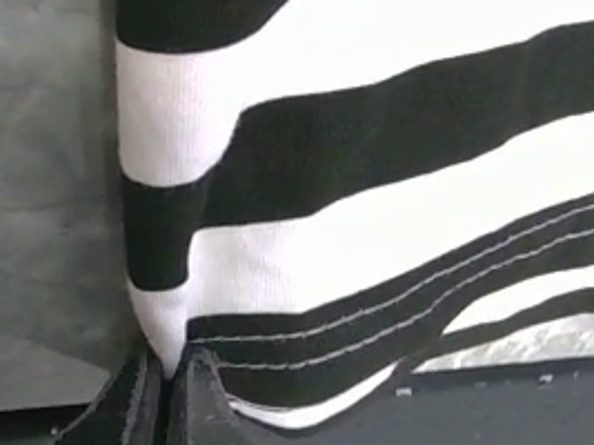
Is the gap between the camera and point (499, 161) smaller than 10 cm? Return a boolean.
False
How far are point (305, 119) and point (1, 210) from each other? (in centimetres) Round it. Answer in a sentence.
The 3D distance between point (305, 119) and point (1, 210) comes to 4 cm.
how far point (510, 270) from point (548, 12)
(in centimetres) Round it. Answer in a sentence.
Point (510, 270) and point (548, 12) sit about 5 cm from each other.
